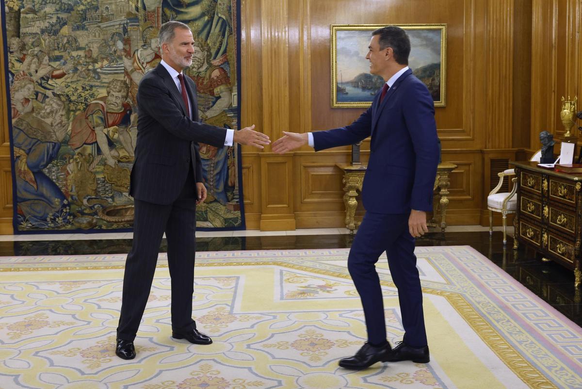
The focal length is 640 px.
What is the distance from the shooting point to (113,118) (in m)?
7.64

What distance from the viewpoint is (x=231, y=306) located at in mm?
4602

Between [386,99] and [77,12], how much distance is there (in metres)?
5.40

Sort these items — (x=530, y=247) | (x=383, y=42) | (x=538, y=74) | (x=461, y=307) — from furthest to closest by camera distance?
1. (x=538, y=74)
2. (x=530, y=247)
3. (x=461, y=307)
4. (x=383, y=42)

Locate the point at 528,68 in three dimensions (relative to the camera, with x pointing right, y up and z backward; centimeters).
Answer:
(282, 149, -762)

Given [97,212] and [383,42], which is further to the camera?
[97,212]

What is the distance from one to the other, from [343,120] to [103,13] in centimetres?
308

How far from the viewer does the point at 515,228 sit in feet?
20.8

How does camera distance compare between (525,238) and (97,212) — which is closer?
(525,238)

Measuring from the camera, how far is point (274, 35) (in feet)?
24.5

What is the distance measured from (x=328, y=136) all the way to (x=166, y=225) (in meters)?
1.09

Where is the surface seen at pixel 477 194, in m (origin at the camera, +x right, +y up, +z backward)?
(2.29, 0.00, -7.90)

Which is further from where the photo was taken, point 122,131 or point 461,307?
point 122,131

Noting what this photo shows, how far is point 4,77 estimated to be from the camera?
7.57m

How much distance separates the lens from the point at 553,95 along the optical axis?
6828 millimetres

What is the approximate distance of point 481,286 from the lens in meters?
5.02

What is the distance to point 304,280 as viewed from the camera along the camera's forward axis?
529 cm

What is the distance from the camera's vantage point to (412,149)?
3260 millimetres

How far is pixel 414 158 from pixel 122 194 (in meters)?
5.25

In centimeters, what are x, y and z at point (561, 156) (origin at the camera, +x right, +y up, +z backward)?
(244, 34, -579)

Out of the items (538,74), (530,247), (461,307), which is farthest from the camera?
(538,74)

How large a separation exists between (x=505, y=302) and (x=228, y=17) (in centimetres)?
467

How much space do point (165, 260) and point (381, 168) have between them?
3333 millimetres
